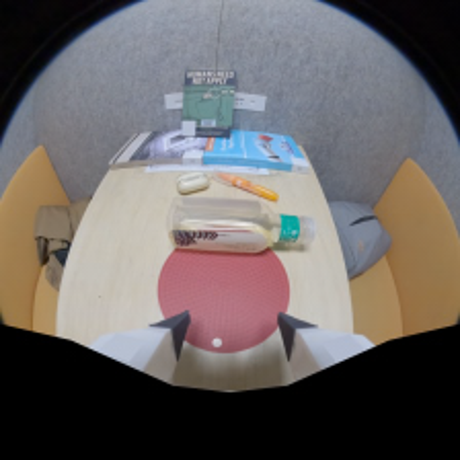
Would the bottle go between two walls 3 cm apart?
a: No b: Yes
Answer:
a
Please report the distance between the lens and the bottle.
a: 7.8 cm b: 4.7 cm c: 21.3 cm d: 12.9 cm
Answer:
c
